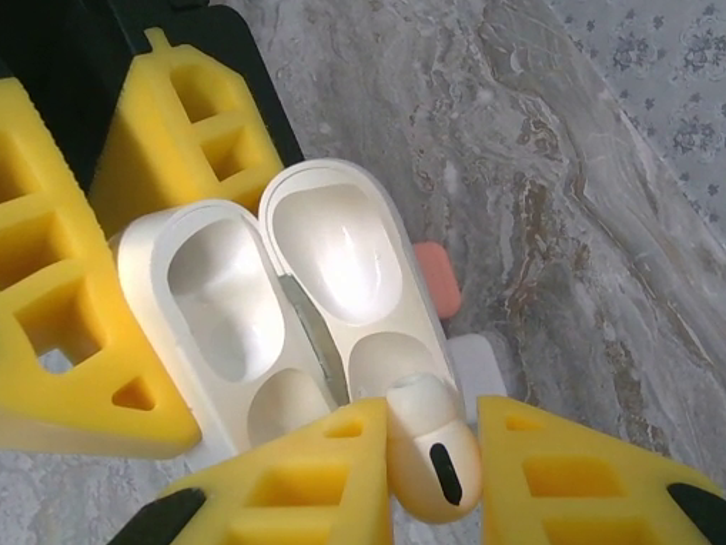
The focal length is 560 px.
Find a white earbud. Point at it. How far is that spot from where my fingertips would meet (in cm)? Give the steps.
Where the fingertips would meet: at (434, 425), depth ≈ 9.3 cm
White earbud: at (434, 452), depth ≈ 8.6 cm
Forward = object depth - fingertip depth = 8.6 - 9.3 = -0.7 cm
Right of the fingertips ≈ 0.0 cm
Down from the fingertips ≈ 0.1 cm
Distance = √(forward² + right² + down²) = √((-0.7)² + 0.0² + 0.1²) = 0.7 cm
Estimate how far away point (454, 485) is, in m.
0.085
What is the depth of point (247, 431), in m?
0.086
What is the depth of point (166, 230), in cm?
8.0
